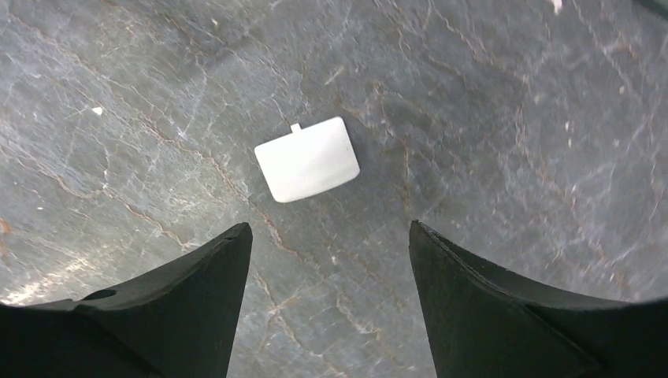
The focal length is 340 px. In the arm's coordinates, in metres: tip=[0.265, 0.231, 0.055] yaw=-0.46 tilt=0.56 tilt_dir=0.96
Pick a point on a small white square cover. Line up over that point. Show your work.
Small white square cover: at (307, 159)
Where the gripper would land: (322, 194)
Offset right in the picture ≈ -0.008 m
Offset up in the picture ≈ 0.022 m
Picture right, in the arm's axes = (cos(yaw), sin(yaw)) = (cos(-0.46), sin(-0.46)) = (0.896, -0.444)
Picture up, in the arm's axes = (-sin(yaw), cos(yaw)) = (0.444, 0.896)
Move = offset right × picture right + offset up × picture up = -0.008 × (0.896, -0.444) + 0.022 × (0.444, 0.896) = (0.003, 0.023) m
New position = tip + move = (0.265, 0.231) + (0.003, 0.023) = (0.268, 0.254) m
Length of the move = √(0.003² + 0.023²) = 0.023 m
Already lined up (within 0.02 m)? 0.023 ≥ 0.02, so no
